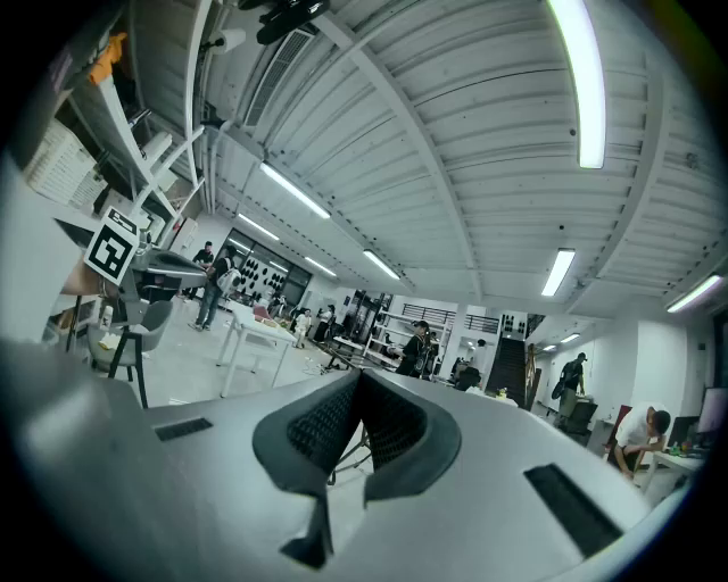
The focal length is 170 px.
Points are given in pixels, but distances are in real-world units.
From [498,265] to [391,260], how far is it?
2.221 meters

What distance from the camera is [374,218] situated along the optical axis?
2726 mm

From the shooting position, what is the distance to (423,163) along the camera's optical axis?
4.936ft

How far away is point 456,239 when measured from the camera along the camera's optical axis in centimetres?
238.7

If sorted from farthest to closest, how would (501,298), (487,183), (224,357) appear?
(501,298)
(224,357)
(487,183)

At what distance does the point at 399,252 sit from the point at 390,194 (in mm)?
1486

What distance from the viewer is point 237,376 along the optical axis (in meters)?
1.683

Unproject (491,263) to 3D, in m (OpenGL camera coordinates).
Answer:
(2.180, 0.407, -2.497)

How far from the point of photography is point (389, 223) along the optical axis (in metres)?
2.689

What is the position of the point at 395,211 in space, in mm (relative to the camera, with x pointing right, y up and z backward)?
(473, 1109, -2387)

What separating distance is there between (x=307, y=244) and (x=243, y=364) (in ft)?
11.215

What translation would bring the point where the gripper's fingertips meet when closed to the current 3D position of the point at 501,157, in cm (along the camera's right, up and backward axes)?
(124.6, 122.0, -95.9)

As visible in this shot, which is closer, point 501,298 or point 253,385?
point 253,385

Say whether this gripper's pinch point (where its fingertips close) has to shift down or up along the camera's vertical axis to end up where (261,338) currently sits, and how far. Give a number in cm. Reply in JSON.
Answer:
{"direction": "down", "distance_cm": 56.6}

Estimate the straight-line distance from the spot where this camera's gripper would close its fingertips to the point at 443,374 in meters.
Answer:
4.454

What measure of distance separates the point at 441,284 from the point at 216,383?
181.70 inches

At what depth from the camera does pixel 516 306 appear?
3.086m

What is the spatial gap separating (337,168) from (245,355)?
3150 millimetres

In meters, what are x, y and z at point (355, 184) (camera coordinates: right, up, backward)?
(-0.105, 1.407, -2.150)

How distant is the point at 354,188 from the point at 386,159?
27.63 inches

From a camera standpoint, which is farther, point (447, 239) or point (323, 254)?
point (323, 254)

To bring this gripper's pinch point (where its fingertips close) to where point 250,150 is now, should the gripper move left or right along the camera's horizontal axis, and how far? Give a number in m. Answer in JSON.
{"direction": "left", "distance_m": 1.511}

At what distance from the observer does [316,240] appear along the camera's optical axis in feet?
14.282

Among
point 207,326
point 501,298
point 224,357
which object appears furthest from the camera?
point 501,298

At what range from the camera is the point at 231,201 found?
3.662 m

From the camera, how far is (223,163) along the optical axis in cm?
229.3

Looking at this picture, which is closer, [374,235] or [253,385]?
[253,385]
